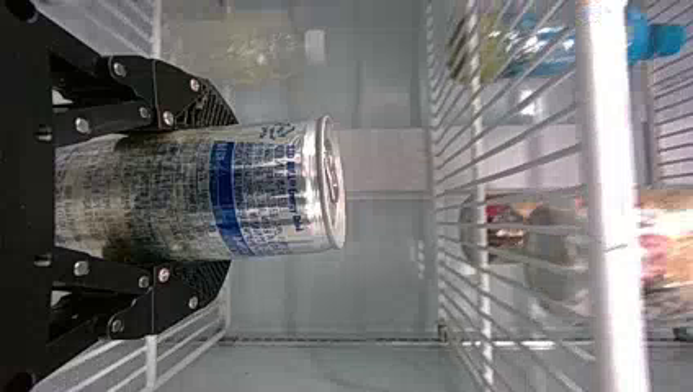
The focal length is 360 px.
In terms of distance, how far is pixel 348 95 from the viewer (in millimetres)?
498

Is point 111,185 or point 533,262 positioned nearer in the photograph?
point 111,185

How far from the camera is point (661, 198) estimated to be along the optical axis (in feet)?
0.530

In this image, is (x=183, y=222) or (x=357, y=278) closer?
(x=183, y=222)

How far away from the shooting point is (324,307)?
48.2 centimetres

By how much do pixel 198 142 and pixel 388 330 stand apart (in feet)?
1.355

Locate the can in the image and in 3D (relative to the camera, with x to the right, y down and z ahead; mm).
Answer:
(267, 196), at (-29, 1, 121)

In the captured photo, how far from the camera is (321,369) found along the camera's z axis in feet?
1.196

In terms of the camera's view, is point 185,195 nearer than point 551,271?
Yes

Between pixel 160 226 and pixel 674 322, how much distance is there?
21.8 centimetres

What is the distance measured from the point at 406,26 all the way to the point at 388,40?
3.0 cm

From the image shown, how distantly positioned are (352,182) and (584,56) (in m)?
0.359

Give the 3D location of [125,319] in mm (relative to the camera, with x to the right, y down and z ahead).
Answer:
(-70, 39, 109)

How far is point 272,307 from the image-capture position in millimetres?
483

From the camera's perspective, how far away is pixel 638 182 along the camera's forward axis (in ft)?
1.484

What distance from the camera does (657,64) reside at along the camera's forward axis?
446 mm

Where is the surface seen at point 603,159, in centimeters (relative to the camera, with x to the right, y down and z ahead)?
(8.8, -1.2, 12.3)

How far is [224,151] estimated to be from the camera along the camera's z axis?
127mm
